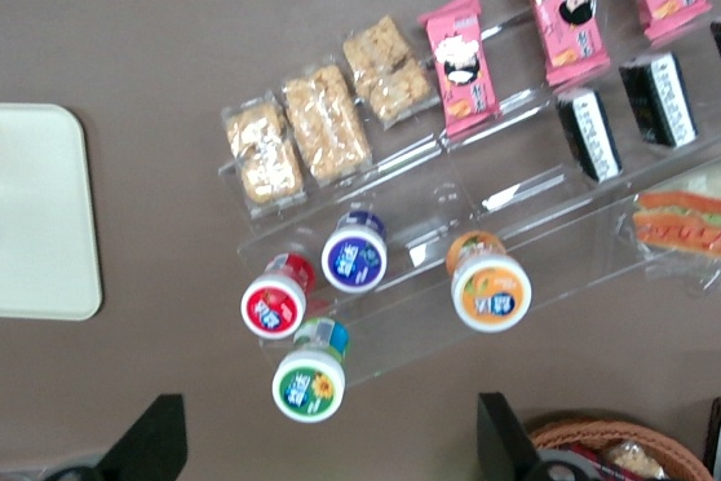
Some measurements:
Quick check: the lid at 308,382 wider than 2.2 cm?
yes
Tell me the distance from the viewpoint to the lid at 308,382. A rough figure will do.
38 cm
